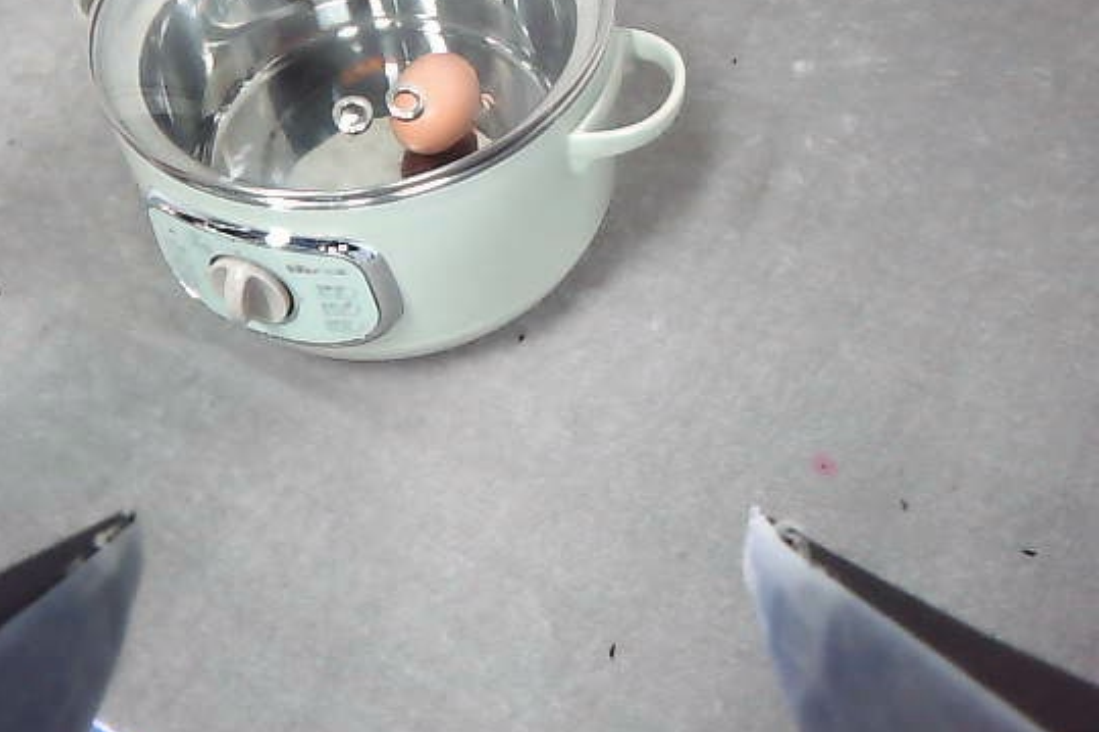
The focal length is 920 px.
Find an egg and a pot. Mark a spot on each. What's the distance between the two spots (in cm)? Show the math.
Egg: pixel (433, 102), depth ≈ 42.7 cm
Pot: pixel (467, 262), depth ≈ 40.2 cm
Gap across the image ≈ 7.8 cm
Depth gap = 42.7 - 40.2 = 2.5 cm
Straight-line distance = √(gap across the image² + depth gap²) = √(7.8² + 2.5²) = 8.2 cm
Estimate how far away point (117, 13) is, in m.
0.433
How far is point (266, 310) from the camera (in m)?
0.406
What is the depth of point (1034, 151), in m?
0.509
